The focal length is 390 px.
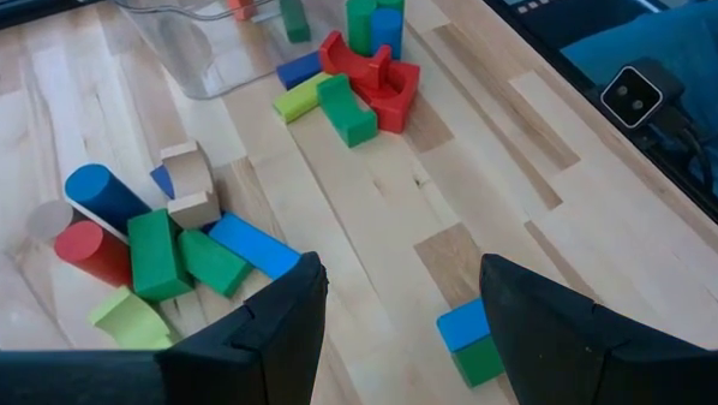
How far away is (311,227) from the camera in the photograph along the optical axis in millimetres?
322

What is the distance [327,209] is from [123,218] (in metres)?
0.156

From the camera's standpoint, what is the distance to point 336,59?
37.1cm

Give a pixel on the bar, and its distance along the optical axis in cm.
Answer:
(471,340), 26.3 cm

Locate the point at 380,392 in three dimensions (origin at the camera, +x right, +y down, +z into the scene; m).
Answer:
(0.014, 0.129, 0.262)

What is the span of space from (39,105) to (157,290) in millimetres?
265

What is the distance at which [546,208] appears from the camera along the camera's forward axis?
1.065ft

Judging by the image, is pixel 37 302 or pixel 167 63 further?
pixel 167 63

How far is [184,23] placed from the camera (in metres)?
0.321

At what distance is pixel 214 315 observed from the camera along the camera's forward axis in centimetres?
29.0

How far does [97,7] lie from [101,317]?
15.40 inches

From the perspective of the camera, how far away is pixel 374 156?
354 millimetres

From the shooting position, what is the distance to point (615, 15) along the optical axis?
5.171 ft

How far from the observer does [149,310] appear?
10.93 inches

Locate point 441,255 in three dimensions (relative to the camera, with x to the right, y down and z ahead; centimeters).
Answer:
(6.5, 4.2, 30.7)

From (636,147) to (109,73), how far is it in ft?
1.733

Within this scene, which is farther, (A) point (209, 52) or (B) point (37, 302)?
(A) point (209, 52)
